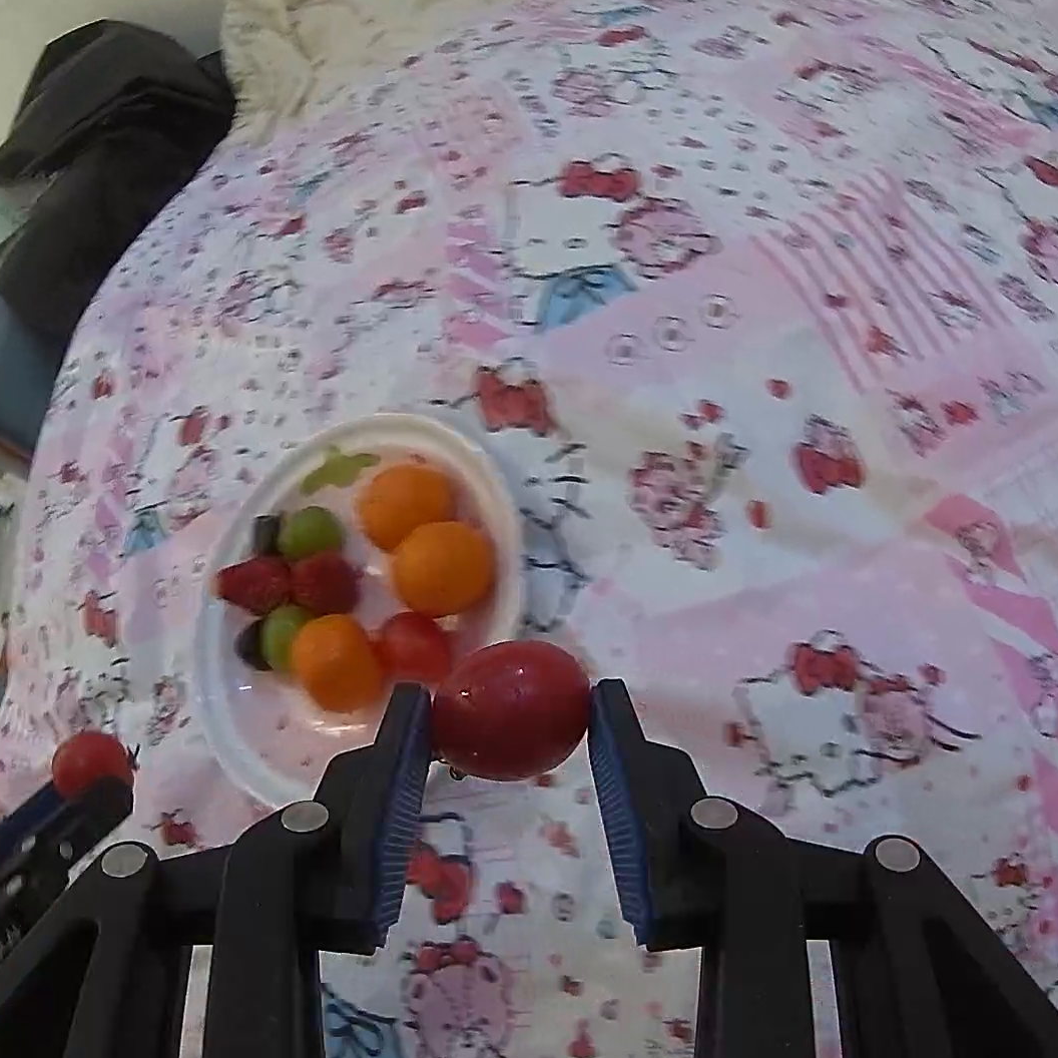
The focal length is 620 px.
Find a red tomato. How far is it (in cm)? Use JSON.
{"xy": [514, 706], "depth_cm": 11.7}
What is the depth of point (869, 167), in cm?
22.4
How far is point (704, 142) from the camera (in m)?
0.286
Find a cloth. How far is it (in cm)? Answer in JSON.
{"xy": [915, 430], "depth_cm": 18.6}
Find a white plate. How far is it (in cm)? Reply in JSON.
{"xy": [270, 737], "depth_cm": 28.4}
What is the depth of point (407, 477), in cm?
27.5
